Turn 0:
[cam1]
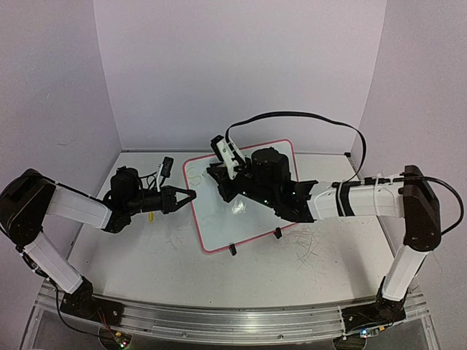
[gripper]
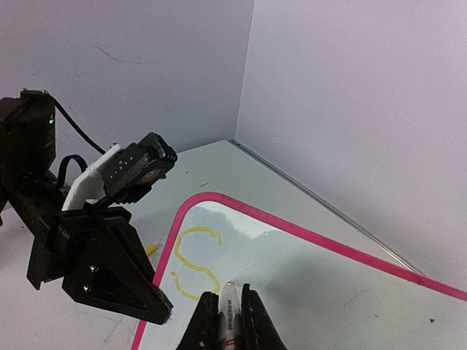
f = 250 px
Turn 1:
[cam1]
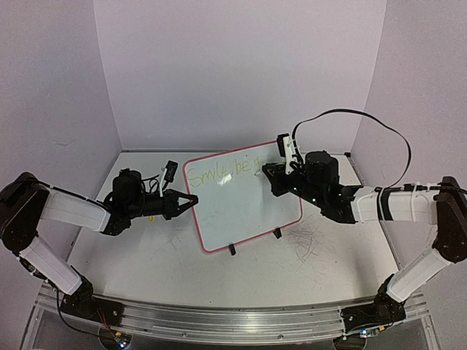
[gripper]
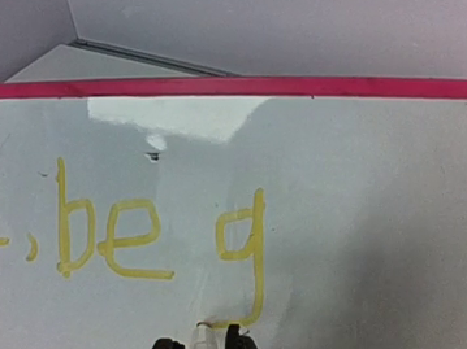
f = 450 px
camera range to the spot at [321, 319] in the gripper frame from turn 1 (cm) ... 14.2
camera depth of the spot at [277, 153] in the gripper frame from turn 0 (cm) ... 70.1
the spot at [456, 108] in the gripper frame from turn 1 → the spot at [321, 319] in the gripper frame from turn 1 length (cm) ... 7.9
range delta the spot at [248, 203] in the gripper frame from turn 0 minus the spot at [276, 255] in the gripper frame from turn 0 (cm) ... 40.5
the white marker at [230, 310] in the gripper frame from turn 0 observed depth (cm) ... 7.7
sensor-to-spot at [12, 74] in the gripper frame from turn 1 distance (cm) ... 73.9
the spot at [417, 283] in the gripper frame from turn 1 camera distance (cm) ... 13.4
